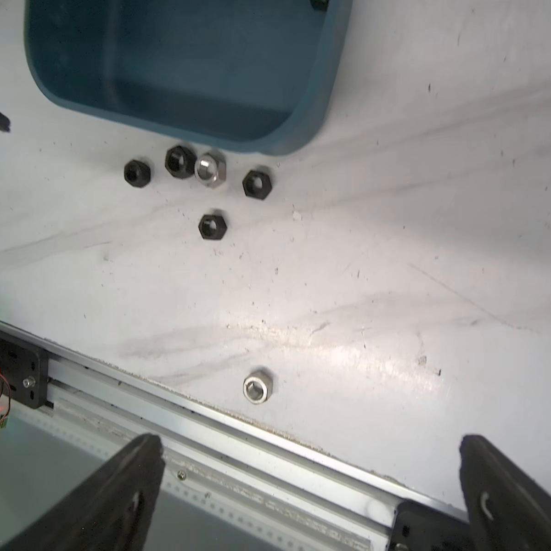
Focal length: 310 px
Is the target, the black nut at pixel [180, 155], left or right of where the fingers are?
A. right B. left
B.
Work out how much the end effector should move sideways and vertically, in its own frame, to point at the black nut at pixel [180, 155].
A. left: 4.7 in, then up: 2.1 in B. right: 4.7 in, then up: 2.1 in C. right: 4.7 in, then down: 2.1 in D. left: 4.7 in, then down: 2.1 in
A.
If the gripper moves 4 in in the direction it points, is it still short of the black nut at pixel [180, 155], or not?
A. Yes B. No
A.
